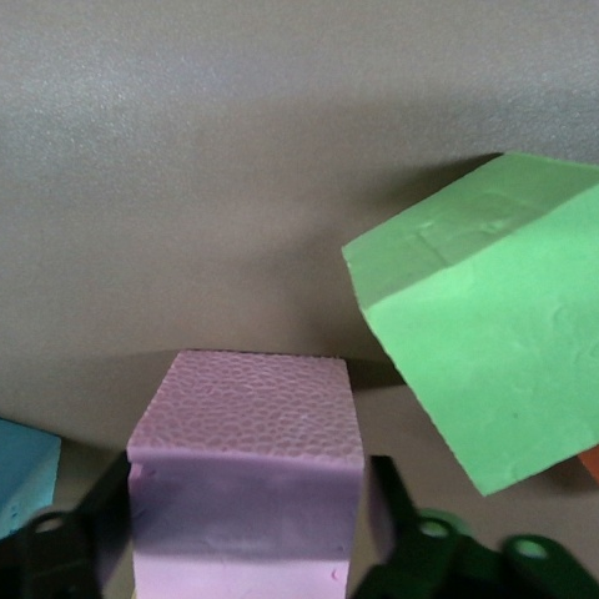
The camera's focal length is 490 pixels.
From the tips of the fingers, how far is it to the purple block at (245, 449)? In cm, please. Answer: 5.2
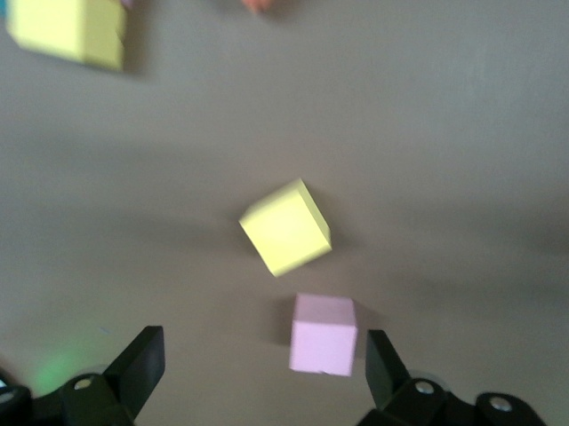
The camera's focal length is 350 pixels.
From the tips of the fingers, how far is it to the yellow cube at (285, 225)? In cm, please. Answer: 16.5
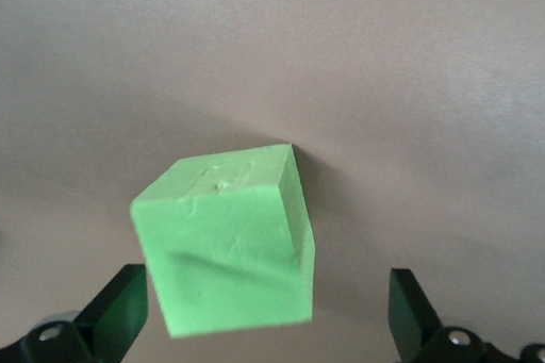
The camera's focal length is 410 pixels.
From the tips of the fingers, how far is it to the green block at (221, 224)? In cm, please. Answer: 3.3
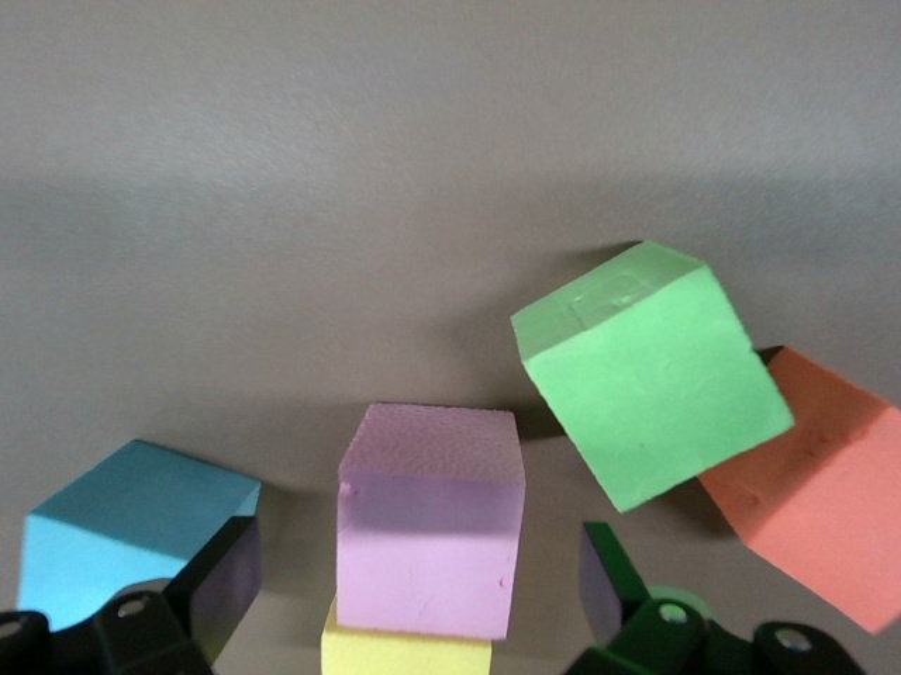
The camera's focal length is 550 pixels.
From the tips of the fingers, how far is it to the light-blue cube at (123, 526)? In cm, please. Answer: 11.2
